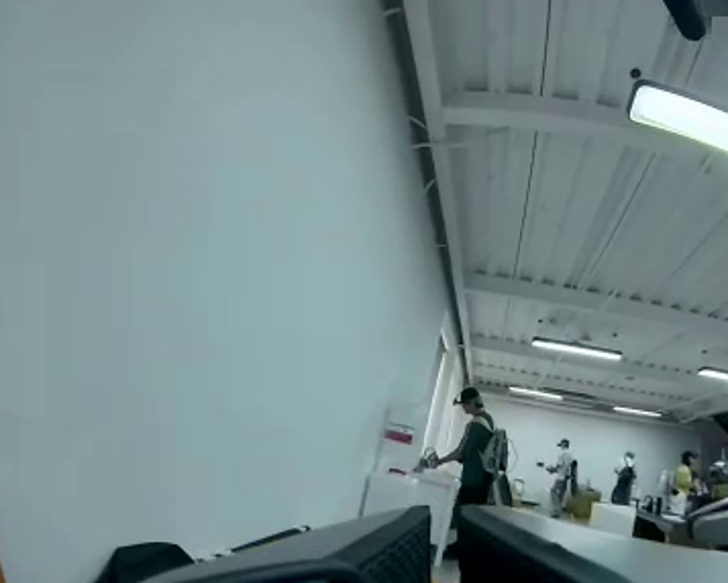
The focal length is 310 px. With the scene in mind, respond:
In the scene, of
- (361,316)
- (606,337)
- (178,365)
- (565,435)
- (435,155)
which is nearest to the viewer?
(178,365)

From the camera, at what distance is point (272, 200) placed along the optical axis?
857 millimetres

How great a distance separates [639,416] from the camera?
3.37 meters

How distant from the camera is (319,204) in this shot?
1.05 metres

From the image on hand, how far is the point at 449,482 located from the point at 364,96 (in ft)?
8.39

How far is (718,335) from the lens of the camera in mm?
1840

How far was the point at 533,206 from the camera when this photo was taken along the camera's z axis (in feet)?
6.70

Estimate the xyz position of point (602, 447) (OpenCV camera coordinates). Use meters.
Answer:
(3.609, 2.303, 3.381)

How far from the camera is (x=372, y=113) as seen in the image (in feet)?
4.20

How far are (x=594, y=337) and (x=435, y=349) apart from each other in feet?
6.96

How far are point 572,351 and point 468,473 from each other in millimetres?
1989

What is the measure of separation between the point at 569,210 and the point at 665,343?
2.53m

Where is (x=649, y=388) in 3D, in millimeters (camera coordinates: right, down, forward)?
(4191, 1272, 3170)

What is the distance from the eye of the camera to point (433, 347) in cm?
289.9

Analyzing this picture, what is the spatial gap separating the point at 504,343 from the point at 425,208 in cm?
250.5

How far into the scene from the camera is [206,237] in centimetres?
68.6

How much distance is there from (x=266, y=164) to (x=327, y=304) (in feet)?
1.72

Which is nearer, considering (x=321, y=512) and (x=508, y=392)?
(x=321, y=512)

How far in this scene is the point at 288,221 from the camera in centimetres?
92.8

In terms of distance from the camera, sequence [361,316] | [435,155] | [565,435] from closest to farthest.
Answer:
[361,316], [435,155], [565,435]

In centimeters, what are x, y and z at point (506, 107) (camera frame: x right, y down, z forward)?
(65.0, -95.5, 137.3)

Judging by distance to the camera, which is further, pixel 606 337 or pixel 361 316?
pixel 606 337

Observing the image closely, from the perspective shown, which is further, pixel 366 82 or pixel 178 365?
pixel 366 82
